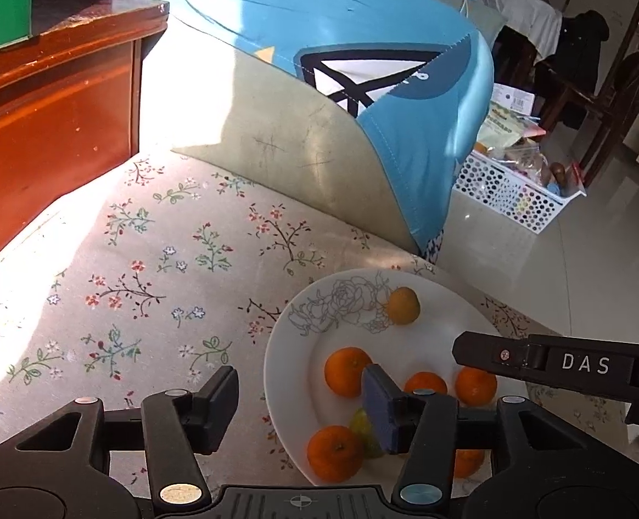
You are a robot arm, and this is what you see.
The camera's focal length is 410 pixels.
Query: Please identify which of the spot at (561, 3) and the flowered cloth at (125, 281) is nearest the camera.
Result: flowered cloth at (125, 281)
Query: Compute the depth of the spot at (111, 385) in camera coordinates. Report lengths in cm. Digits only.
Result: 22.8
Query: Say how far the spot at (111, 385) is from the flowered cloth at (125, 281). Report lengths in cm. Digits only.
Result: 8.7
